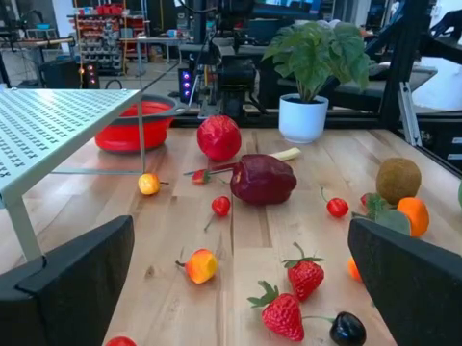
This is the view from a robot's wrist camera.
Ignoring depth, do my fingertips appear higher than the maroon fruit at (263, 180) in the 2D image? No.
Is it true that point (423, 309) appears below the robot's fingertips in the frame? Yes.
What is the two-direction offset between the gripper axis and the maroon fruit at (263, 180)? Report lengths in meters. 0.054 meters right, 0.093 meters down.
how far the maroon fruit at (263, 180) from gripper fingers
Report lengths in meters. ~0.313 meters.
